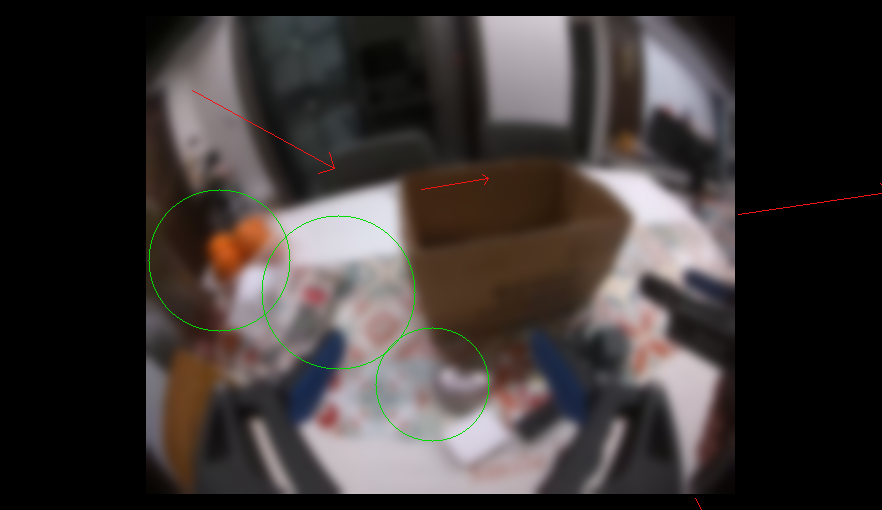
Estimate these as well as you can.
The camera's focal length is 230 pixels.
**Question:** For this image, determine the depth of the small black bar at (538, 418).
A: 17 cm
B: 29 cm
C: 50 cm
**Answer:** A

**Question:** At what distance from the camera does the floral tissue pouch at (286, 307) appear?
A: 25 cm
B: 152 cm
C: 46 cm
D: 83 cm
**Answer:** A

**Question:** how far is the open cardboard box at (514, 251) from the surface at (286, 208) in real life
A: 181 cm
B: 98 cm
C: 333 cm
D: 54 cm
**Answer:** A

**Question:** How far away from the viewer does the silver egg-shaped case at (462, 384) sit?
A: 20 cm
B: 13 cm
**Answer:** A

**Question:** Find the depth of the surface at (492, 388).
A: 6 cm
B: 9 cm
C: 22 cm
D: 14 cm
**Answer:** C

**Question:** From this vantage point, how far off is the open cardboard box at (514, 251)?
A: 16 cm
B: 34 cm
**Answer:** A

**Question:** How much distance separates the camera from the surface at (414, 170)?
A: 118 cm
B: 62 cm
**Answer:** B

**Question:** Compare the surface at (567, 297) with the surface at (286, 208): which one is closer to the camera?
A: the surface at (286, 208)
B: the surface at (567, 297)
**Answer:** B

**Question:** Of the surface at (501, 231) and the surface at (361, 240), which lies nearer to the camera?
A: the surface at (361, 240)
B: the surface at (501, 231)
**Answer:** B

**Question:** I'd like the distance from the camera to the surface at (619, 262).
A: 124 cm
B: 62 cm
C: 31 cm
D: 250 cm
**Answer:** C

